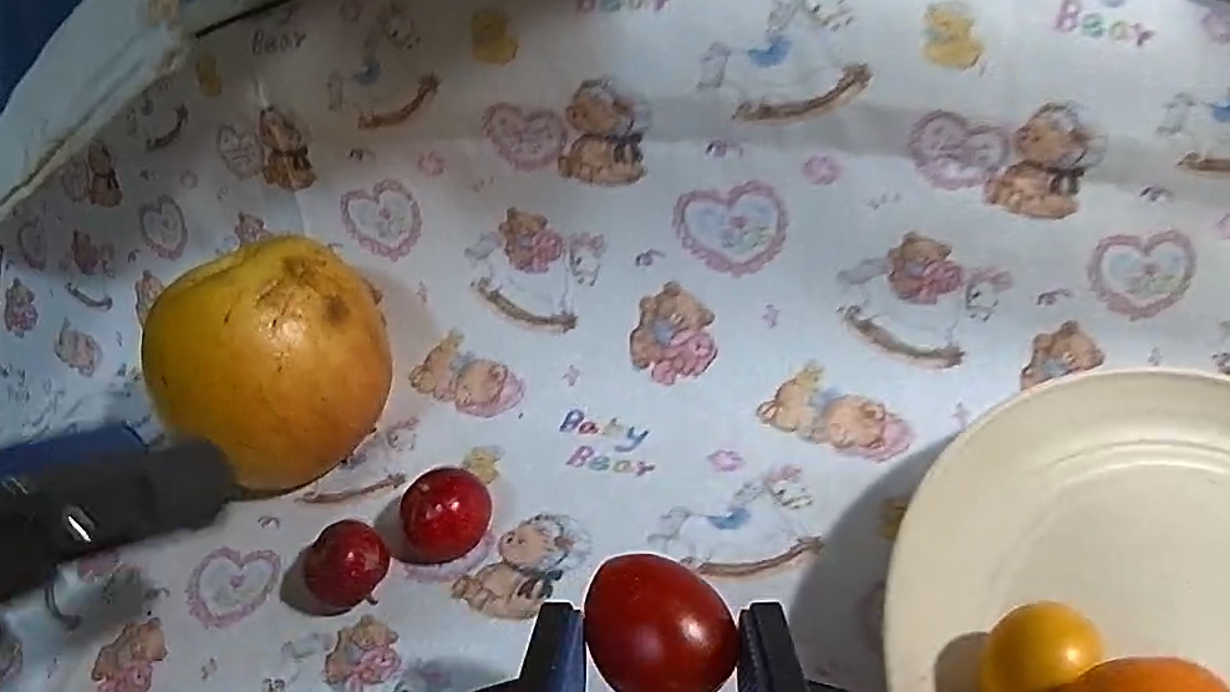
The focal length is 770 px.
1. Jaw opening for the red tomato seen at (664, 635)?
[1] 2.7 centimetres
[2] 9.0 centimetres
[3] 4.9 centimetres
[1]
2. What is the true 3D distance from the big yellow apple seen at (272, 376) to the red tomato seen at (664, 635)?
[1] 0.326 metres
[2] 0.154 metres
[2]
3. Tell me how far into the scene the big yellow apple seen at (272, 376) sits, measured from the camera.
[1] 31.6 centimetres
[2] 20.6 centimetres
[2]
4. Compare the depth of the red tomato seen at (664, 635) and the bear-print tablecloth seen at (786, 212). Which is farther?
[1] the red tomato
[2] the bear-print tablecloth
[2]
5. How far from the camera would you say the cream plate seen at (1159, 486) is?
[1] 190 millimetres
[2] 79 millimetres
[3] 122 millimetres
[1]
